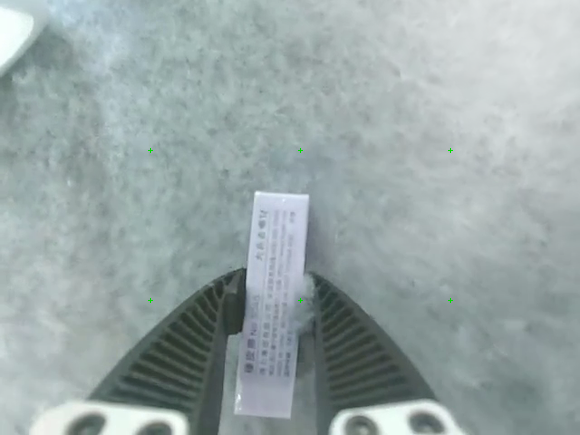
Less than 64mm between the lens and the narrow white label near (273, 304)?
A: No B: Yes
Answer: A
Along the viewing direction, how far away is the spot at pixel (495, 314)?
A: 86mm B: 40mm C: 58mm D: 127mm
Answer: D
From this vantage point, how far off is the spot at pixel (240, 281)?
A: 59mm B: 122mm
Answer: B
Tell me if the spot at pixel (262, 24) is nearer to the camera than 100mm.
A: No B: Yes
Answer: A
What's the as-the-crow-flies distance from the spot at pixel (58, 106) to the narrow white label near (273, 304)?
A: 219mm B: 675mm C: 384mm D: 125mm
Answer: D
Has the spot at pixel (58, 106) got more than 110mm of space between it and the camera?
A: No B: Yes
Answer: B
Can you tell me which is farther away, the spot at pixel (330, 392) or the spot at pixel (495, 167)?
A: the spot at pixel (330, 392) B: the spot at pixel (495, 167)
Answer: B
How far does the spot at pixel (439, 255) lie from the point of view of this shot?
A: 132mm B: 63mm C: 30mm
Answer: A
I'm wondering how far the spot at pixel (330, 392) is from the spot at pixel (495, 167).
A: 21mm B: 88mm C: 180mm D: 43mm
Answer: B
